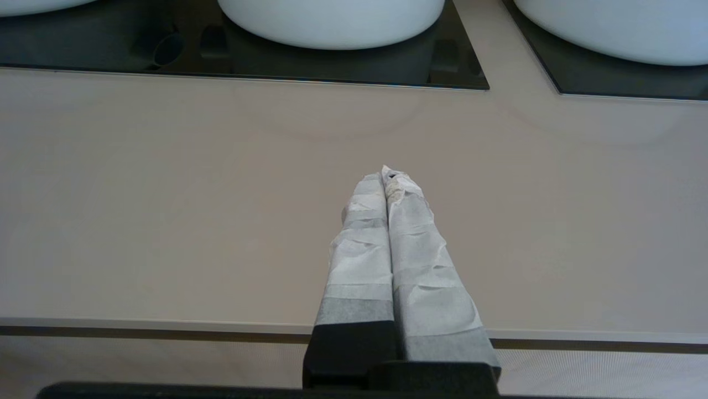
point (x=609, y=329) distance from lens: 0.23 m
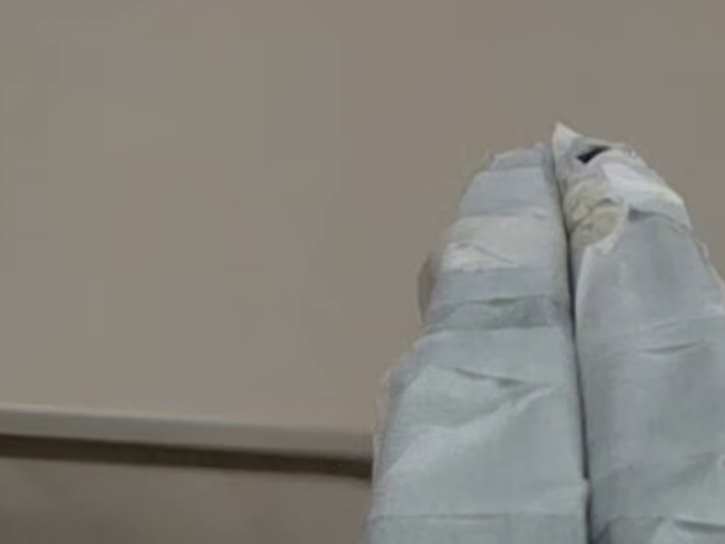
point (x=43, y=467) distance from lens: 0.23 m
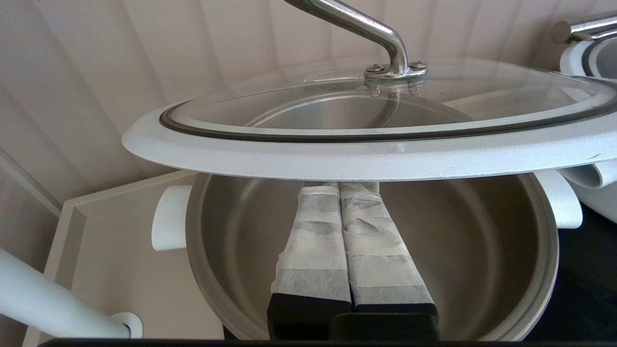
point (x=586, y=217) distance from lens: 0.40 m
